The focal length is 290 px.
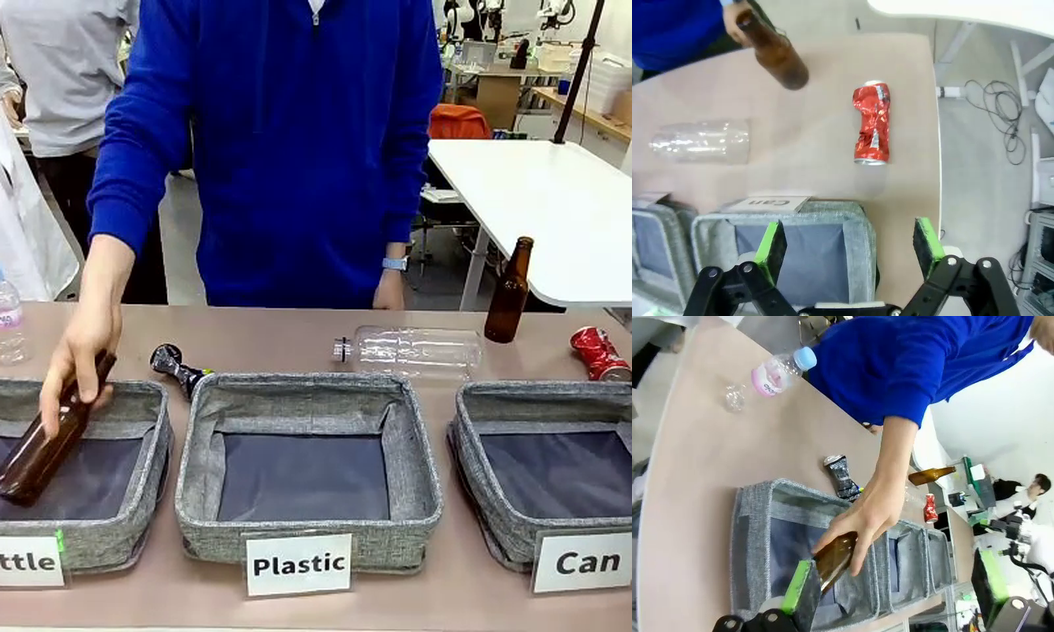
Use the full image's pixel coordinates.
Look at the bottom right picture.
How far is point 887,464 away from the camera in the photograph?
42.6 centimetres

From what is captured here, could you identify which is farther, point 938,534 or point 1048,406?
point 1048,406

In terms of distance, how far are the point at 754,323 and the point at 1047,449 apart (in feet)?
12.172

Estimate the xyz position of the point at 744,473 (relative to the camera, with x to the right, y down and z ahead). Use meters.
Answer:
(-0.160, -0.001, 0.448)

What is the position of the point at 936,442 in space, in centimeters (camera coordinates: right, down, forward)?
(60.8, -20.6, 179.4)

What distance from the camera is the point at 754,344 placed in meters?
0.550

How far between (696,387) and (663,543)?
246 mm

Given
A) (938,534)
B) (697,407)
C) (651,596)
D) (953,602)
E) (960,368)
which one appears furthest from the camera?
(953,602)

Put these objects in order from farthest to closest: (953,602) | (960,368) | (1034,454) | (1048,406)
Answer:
(1034,454) → (1048,406) → (953,602) → (960,368)

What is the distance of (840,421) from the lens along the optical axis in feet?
2.544

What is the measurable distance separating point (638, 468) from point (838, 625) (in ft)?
3.606

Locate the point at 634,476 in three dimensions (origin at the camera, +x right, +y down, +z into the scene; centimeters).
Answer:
(-90.7, 0.2, 101.3)

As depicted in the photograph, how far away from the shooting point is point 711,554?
0.354 meters

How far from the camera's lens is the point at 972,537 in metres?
2.565

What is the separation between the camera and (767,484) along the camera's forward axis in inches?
14.60

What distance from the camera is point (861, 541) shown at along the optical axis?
1.321 ft

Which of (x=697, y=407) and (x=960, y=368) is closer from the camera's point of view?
(x=697, y=407)

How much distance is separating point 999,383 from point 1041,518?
1.714 meters

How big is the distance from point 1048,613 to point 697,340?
1.824 ft

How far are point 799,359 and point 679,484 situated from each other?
23.6 cm

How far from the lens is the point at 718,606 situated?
0.335 m

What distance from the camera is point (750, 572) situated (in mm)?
343
